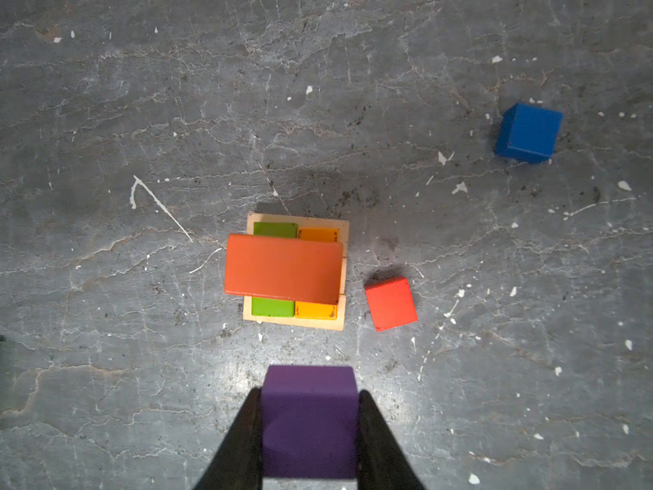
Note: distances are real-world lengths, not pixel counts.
The distance separating the point at (282, 25) and the point at (73, 103) is roughly 18 cm.
From the viewpoint of this photo, the point at (282, 25) is 21 cm away.
Looking through the camera, the point at (194, 253) is about 22 cm away.
The camera depth at the point at (73, 103) is 22 cm.
Along the camera's viewing axis, the point at (190, 254) is 22 cm out.
